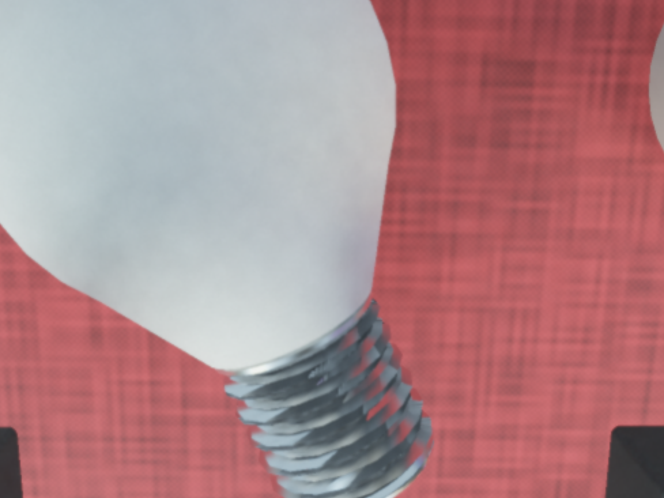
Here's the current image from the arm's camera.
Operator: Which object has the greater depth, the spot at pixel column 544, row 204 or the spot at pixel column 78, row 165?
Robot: the spot at pixel column 544, row 204
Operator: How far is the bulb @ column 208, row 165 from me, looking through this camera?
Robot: 7.3 cm
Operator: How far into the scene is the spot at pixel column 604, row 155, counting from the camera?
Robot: 12.9 cm
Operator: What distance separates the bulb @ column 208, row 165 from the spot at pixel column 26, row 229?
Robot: 2.4 cm
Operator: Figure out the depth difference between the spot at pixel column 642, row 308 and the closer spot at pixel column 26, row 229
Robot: 5.5 cm
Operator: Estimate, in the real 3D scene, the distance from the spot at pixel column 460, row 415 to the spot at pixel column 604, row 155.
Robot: 5.5 cm
